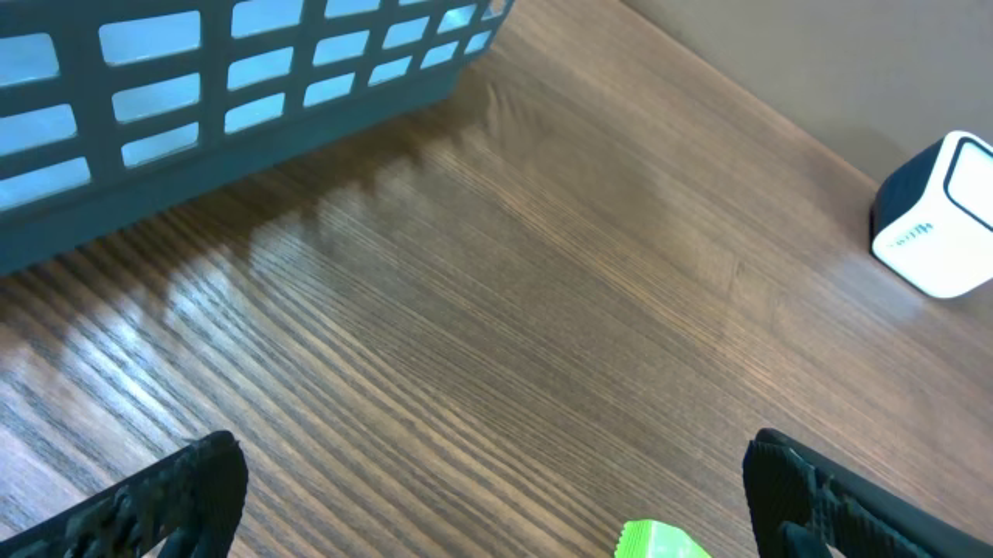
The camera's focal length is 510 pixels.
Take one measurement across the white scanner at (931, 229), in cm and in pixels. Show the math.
Physical size ~ 13.7 cm
Endpoints: (931, 144), (931, 296)
Size in pixels = 296 - 144 = 152 px
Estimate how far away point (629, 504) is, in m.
0.23
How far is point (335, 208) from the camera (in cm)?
25.5
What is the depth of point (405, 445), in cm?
20.5
